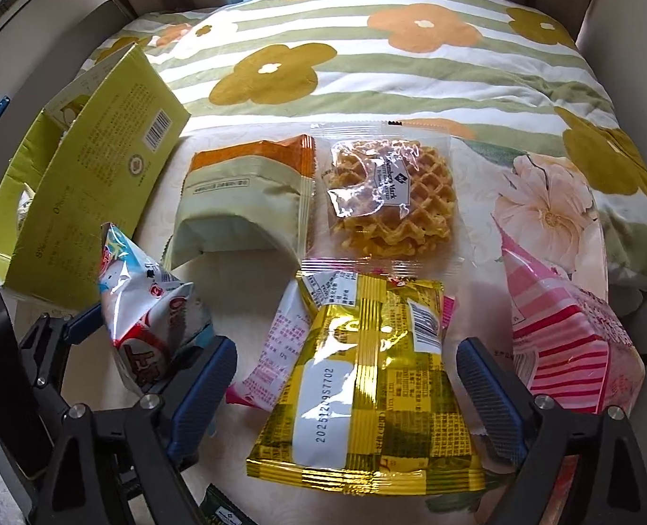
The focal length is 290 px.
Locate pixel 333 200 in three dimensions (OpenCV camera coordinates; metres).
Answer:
(0.005, -0.035, 0.163)

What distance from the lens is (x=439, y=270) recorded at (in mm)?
161

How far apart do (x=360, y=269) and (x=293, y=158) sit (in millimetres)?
81

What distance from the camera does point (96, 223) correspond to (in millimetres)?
176

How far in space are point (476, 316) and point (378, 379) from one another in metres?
0.09

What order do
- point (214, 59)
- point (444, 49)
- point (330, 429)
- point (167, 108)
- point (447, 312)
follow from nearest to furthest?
point (330, 429)
point (447, 312)
point (167, 108)
point (444, 49)
point (214, 59)

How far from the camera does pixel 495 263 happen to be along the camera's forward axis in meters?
0.16

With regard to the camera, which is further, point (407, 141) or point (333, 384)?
point (407, 141)

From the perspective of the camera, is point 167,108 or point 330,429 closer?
point 330,429

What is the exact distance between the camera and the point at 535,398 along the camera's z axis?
0.208ft

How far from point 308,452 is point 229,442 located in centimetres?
11.2

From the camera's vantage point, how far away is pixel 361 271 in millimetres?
167

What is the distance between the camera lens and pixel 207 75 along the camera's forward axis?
567 mm

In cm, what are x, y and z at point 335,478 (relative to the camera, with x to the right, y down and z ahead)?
(0.3, 6.9, 7.4)

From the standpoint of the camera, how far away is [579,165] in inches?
10.40

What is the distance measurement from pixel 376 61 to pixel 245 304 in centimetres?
52.9

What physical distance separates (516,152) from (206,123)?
0.53 meters

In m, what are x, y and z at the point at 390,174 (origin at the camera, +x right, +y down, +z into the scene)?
(0.039, -0.051, 0.161)

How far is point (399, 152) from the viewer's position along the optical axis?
0.547ft

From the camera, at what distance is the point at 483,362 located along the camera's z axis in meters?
0.09

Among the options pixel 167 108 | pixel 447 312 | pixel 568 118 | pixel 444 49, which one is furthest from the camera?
pixel 444 49

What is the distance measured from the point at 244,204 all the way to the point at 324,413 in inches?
4.42
